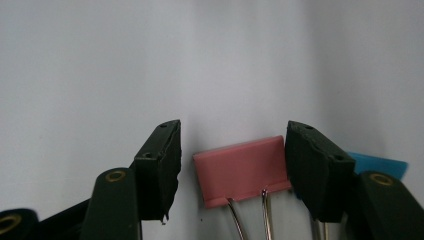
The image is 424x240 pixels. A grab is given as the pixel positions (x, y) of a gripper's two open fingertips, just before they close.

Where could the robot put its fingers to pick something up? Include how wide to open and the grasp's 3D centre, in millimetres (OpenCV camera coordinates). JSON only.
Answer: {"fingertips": [[157, 185], [320, 158]], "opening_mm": 85, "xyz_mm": [15, 26, 111]}

